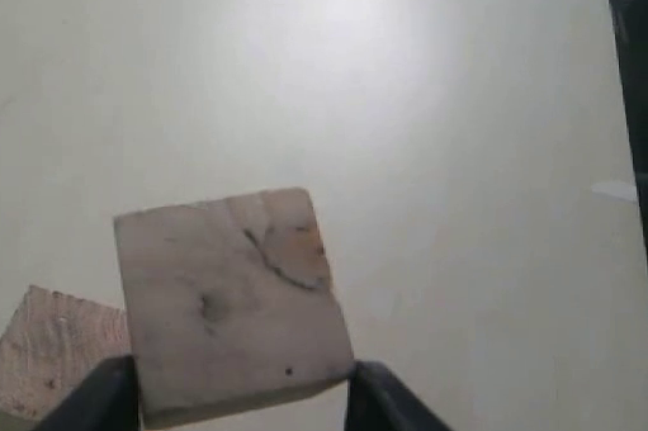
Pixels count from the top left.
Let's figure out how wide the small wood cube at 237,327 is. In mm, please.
39 millimetres
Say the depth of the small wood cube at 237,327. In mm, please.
115 millimetres
